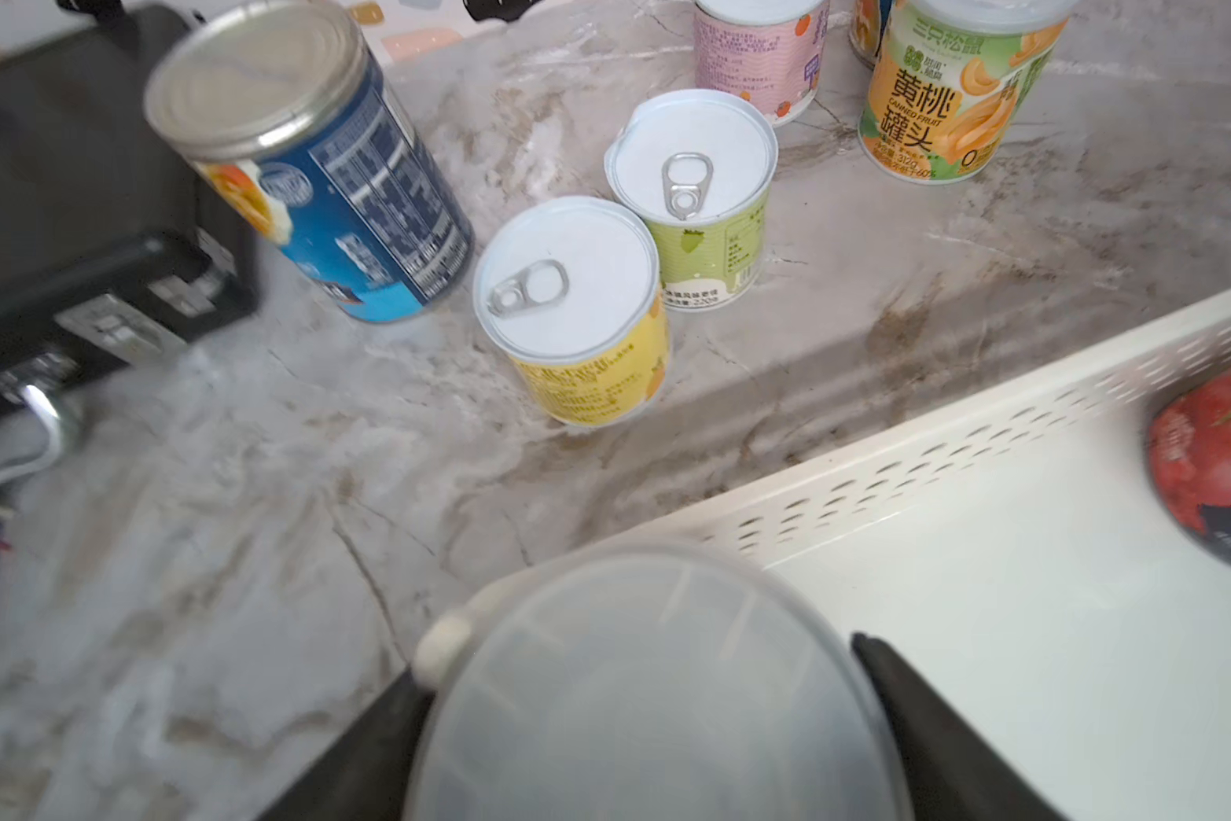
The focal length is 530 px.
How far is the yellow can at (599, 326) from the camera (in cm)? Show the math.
True span ≈ 9.3 cm
Edge pixels: (518, 214), (652, 398)
Span in the image = √((652 - 518)² + (398 - 214)²) = 228 px
Depth = focal length · true span / span in the image = 530 · 9.3 / 228 = 21.6 cm
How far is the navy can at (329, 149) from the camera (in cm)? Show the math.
True span ≈ 7.6 cm
Edge pixels: (254, 226), (388, 90)
Span in the image = √((388 - 254)² + (226 - 90)²) = 191 px
Depth = focal length · true span / span in the image = 530 · 7.6 / 191 = 21.1 cm
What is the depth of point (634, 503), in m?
0.230
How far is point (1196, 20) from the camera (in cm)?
31.3
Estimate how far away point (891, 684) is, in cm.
8.0
